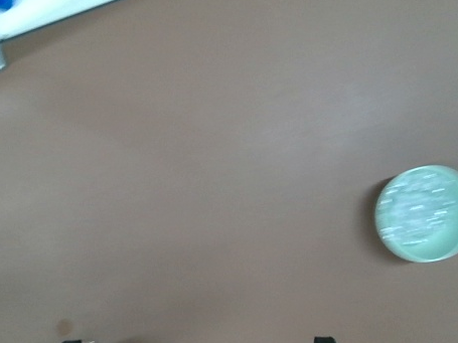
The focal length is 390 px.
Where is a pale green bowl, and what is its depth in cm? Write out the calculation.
Location: (446, 236)
Opposite edges: (428, 166), (428, 262)
Size in the image = 262 - 166 = 96 px
Real size: about 13.6 cm
Depth = focal length * real size / size in the image = 390 * 13.6 / 96 = 55.2 cm
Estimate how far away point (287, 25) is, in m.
0.58
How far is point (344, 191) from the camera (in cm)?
59.1
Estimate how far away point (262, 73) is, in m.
0.59
